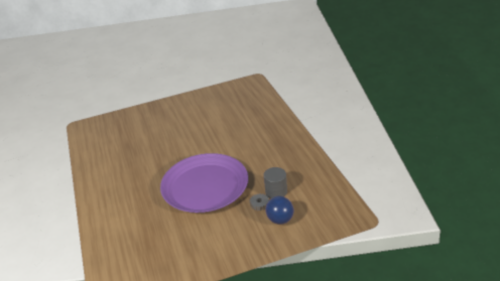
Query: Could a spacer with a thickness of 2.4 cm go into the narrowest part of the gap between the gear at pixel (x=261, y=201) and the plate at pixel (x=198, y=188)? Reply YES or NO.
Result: NO
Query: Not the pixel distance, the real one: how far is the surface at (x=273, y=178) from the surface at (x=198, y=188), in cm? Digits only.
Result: 13.6
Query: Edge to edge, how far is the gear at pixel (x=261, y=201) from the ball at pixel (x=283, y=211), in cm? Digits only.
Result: 1.5
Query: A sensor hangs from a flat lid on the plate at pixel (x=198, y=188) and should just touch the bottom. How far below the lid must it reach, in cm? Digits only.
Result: 1.2
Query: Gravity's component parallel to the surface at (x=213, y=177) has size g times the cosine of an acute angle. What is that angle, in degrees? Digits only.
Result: 90
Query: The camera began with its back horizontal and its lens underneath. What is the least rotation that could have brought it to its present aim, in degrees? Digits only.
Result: 53
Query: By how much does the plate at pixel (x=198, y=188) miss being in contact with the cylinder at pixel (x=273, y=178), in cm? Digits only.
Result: 2.9
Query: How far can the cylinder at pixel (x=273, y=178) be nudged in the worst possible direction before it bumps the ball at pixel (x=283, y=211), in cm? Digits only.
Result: 2.6
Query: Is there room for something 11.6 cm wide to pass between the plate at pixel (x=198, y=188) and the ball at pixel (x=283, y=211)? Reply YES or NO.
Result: NO
